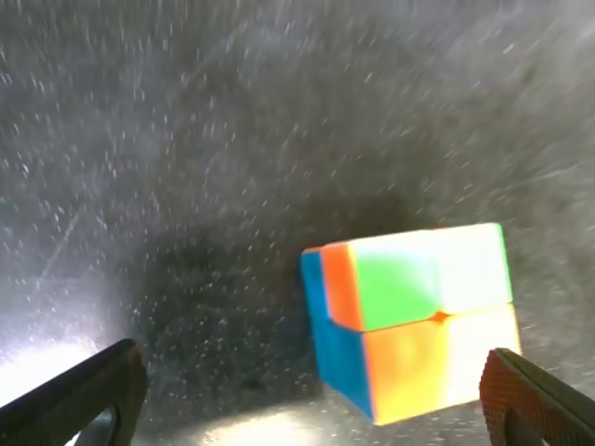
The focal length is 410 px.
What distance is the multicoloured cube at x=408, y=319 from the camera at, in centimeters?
11.2 cm
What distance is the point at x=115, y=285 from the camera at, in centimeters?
14.2 cm
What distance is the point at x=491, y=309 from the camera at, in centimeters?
11.9 cm
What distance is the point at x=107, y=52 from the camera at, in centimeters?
15.2 cm
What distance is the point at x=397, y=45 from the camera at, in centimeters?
18.3 cm
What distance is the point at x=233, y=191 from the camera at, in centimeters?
15.6 cm
